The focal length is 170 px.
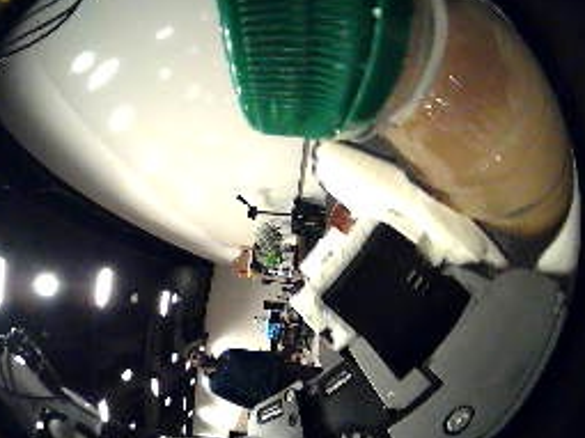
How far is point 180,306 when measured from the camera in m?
4.564

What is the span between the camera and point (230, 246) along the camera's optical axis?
9.548 ft

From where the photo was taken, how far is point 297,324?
15.108ft

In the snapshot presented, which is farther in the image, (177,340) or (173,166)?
(177,340)

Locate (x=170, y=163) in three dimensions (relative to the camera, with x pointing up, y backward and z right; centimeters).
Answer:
(37.8, -97.6, -80.4)

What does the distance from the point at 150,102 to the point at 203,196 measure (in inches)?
35.68

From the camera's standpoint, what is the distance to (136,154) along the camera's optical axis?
2.866 feet

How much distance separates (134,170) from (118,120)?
58.7 cm

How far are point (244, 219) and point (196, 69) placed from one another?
1417mm

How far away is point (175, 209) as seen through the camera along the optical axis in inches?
67.16

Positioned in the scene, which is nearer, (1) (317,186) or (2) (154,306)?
(1) (317,186)

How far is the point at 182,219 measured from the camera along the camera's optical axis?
76.84 inches

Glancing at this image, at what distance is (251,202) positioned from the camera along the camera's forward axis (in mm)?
1406

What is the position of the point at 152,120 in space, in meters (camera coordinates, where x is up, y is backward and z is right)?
(0.511, -0.637, -0.688)

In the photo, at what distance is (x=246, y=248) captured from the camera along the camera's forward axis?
2.936 meters

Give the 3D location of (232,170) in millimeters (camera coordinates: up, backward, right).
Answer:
(304, -1034, -366)

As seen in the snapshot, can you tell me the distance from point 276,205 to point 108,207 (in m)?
2.948

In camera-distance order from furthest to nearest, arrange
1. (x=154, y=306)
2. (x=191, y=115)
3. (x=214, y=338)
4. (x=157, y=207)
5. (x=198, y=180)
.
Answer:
(x=214, y=338) > (x=154, y=306) > (x=157, y=207) > (x=198, y=180) > (x=191, y=115)

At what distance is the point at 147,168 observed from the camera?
3.350ft

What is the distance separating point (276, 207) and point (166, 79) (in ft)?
3.748

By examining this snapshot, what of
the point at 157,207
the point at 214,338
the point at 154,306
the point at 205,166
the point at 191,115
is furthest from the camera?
the point at 214,338

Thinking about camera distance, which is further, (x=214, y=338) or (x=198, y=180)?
(x=214, y=338)

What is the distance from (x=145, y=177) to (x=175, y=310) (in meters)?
5.335
